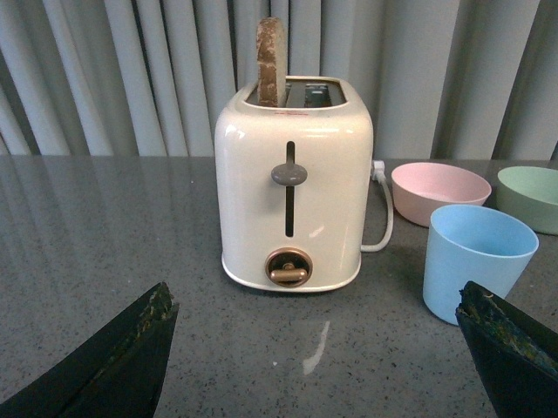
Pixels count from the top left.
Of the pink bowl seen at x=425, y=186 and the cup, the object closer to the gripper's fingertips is the cup.
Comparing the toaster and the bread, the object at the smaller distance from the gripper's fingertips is the toaster.
